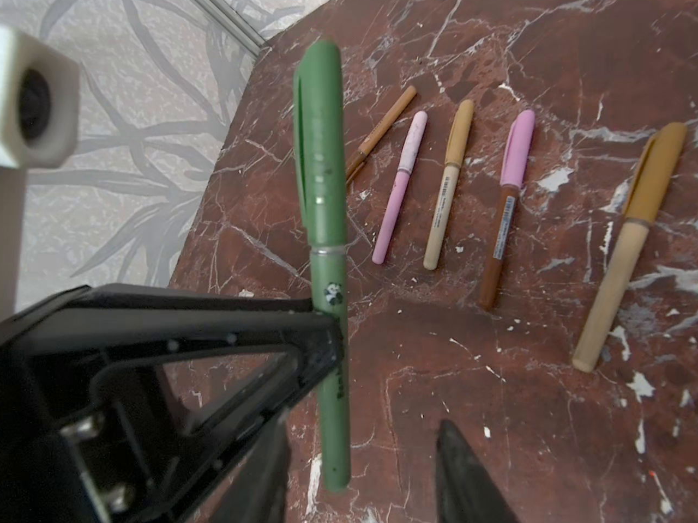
In the end effector's frame, what's the up/down move from the current aim to the green cap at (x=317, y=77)?

0.076 metres up

In the end effector's frame, what's the up/down move from the current aim to the gold-capped tan pen at (x=659, y=160)?

0.026 metres up

How far away is the brown pen at (x=378, y=131) from the hand's fingertips?

approximately 0.319 metres

you're the gripper. is the pink pen at (x=411, y=145) less than 0.4 metres from your fingertips?

yes

Where's the gold-capped tan pen at (x=659, y=160) relative to the claw, left or right?

right

How far to go forward till I'm level with the green cap?

approximately 0.052 metres

In the direction the gripper is pointing, how far off is the gold-capped tan pen at (x=659, y=160)?

approximately 0.136 metres

